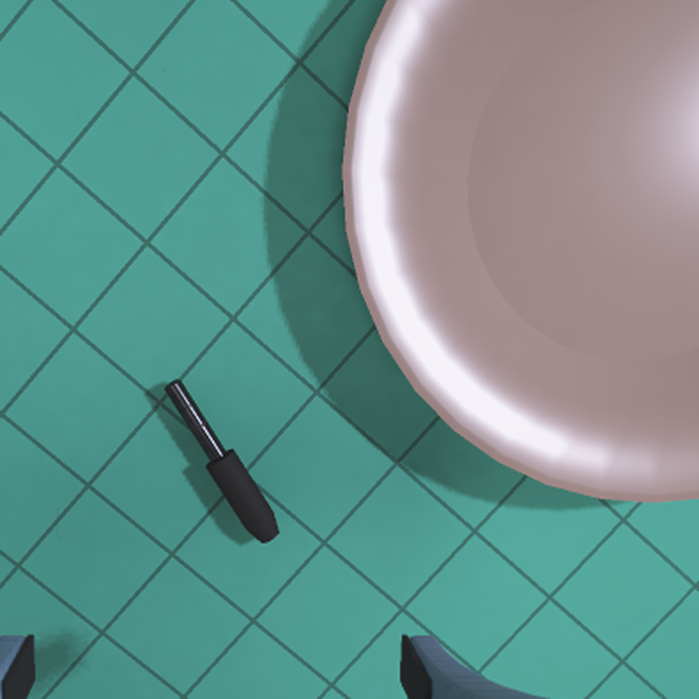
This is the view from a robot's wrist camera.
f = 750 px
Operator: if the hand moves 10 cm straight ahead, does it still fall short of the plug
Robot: Nope
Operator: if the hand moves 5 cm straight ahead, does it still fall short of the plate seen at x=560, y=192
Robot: Yep
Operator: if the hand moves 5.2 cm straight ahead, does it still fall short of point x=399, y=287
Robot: Yep
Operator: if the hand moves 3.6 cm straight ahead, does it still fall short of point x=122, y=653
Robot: Yep
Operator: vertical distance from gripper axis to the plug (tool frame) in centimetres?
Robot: 2.4 up
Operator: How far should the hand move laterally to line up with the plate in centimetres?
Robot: 11.1 right
